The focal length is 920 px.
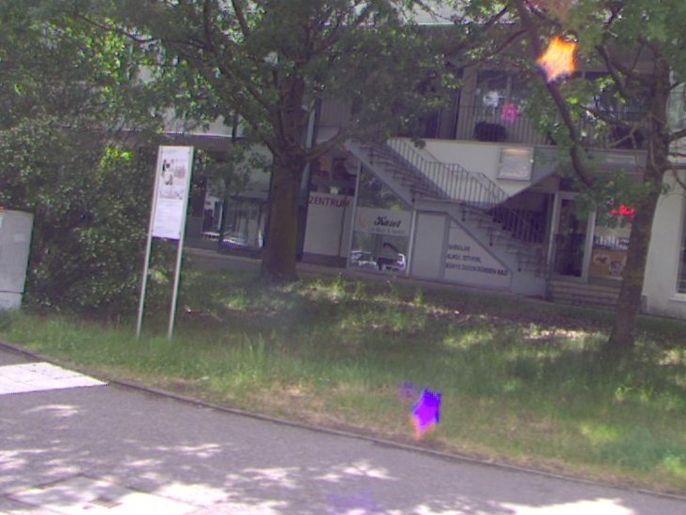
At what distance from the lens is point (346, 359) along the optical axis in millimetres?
10478

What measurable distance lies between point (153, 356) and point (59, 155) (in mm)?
3358

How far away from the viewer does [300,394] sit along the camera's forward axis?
8227 millimetres

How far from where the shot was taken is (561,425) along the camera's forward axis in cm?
791

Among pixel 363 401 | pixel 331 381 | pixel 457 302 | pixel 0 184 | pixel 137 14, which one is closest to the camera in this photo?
pixel 363 401

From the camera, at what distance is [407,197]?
23965 millimetres

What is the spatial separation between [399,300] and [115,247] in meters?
7.32

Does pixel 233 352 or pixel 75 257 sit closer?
pixel 233 352

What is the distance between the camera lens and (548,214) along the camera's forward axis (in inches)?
1015

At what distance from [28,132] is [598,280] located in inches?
700

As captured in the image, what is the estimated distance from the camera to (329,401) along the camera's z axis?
25.5 feet

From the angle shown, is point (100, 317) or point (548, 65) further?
point (100, 317)

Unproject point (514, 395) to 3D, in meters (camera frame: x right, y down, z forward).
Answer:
(1.74, 1.34, 9.19)

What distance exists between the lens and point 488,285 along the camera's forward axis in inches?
890

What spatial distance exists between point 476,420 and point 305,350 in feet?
12.1

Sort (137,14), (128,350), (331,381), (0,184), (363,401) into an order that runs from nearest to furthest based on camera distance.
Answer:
(363,401), (331,381), (128,350), (137,14), (0,184)

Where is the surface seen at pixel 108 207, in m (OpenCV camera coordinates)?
(-2.57, -0.53, 10.66)

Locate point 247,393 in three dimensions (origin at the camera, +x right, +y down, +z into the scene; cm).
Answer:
(-78, 109, 789)

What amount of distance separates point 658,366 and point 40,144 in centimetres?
823

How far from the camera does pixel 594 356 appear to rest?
12691mm

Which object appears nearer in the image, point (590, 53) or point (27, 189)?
point (590, 53)

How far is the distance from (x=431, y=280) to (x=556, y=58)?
13.8m

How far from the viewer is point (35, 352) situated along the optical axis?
29.1 ft
